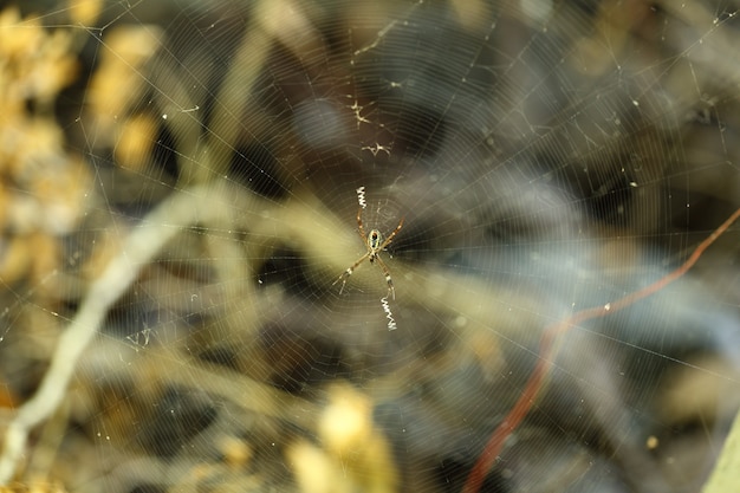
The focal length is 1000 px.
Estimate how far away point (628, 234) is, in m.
0.241
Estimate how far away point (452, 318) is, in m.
0.255
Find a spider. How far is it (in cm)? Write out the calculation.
Pixel: (371, 253)
Edges: (341, 293), (377, 231)
Size in the image = √((377 − 341)² + (293 − 231)²) = 72 px
Real size ≈ 2.0 cm
Depth = focal length × real size ÷ size in the image = 1000 × 2.0 ÷ 72 = 27.8 cm
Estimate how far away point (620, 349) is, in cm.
24.3
